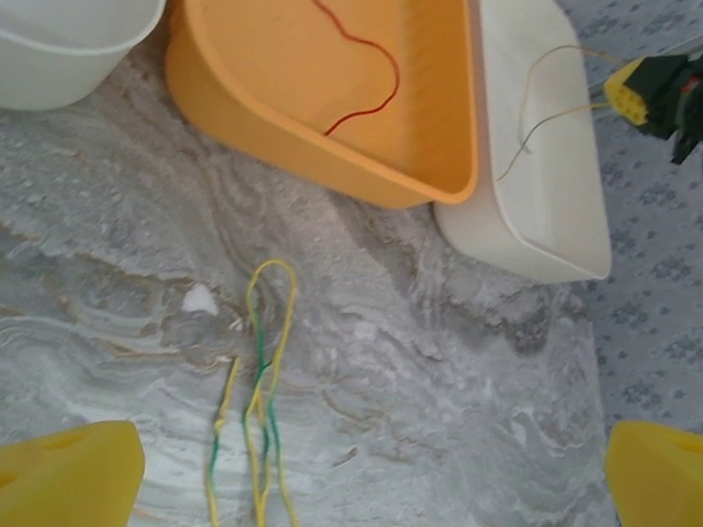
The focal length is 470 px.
does the camera sit more than 170 cm from point <626, 373>
True or false?
False.

does the camera sit more than 50 cm from point <48, 272>
True or false?
False.

does the camera sit more than 50 cm from point <61, 347>
True or false?
False.

does the camera sit more than 4 cm from point <666, 509>
True or false?
True.

